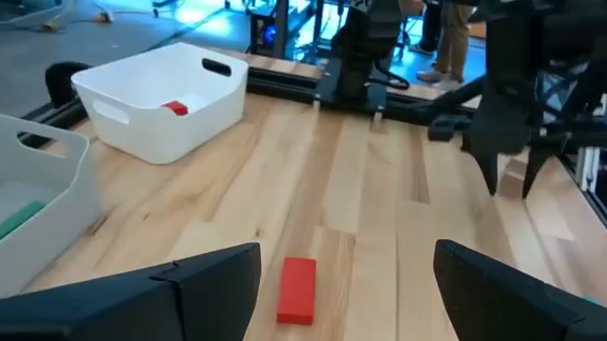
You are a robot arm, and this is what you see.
- In 3D, how far are the fingertips from the red brick? Use a full sentence.
- The distance separating the red brick from the fingertips is 20.4cm.
